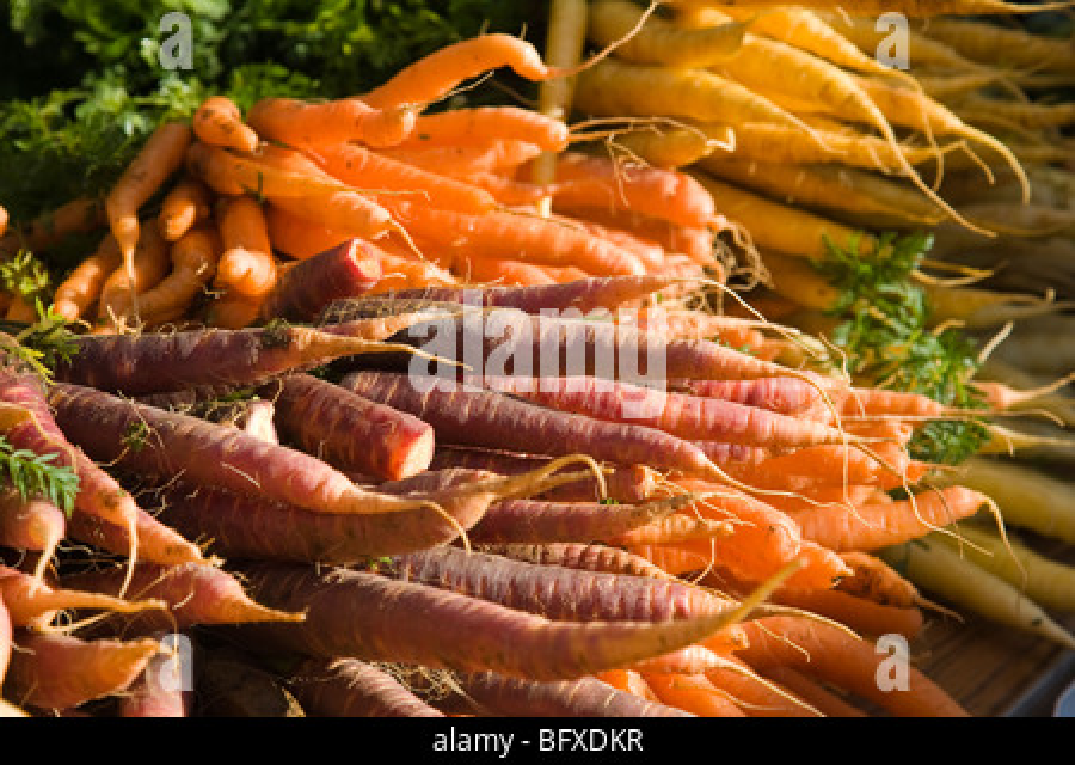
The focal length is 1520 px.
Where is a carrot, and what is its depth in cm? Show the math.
Pixel: (459, 617)
Opposite edges: (254, 594), (727, 622)
Span in pixels = sqrt((727 - 254)^2 + (622 - 594)^2) = 474 px
Actual span: about 14.6 cm
Depth = focal length * actual span / span in pixels = 1520 * 14.6 / 474 = 46.8 cm
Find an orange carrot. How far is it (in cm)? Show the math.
Pixel: (517, 240)
Opposite edges: (388, 202), (643, 266)
Span in pixels = sqrt((643 - 388)^2 + (266 - 202)^2) = 263 px
Actual span: about 11.2 cm
Depth = focal length * actual span / span in pixels = 1520 * 11.2 / 263 = 64.7 cm
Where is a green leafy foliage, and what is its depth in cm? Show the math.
Pixel: (904, 338)
Opposite edges: (851, 242), (966, 457)
Span in pixels = sqrt((966 - 851)^2 + (457 - 242)^2) = 244 px
Actual span: about 11.4 cm
Depth = focal length * actual span / span in pixels = 1520 * 11.4 / 244 = 71.0 cm
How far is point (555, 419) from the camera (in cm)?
52.8
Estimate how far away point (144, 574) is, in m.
0.475
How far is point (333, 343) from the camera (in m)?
0.500
